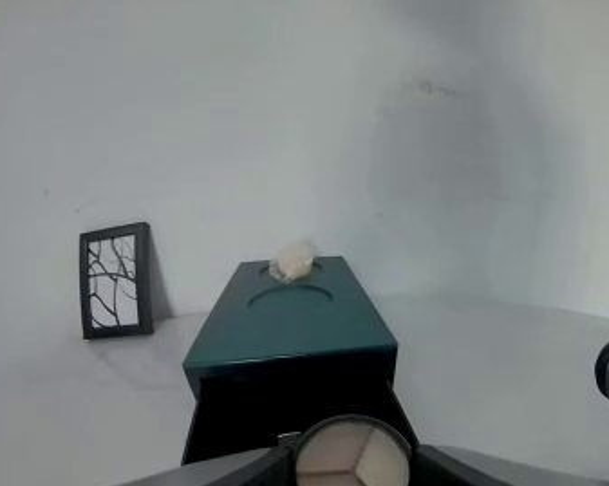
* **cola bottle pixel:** cola bottle not visible
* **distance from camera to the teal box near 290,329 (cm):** 20.0
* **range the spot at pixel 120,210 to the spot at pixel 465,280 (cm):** 54.1
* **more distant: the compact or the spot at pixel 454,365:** spot at pixel 454,365
